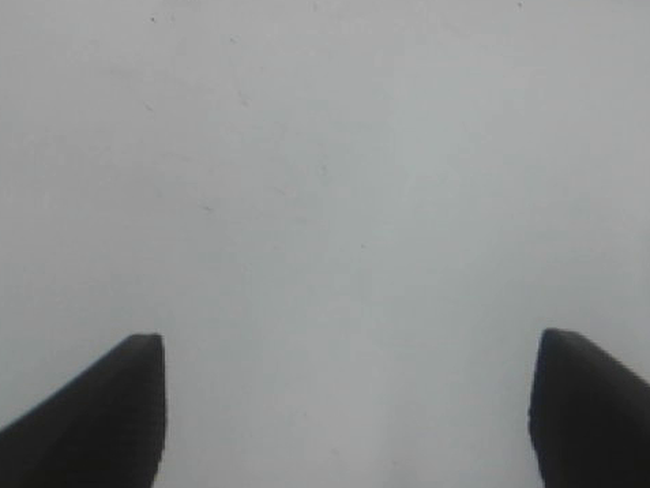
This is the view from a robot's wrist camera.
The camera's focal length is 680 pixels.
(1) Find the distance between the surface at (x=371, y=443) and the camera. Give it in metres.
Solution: around 0.344 m
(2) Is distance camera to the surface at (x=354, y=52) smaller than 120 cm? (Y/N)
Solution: Y
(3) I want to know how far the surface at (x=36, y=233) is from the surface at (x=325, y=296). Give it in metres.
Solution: around 0.164 m
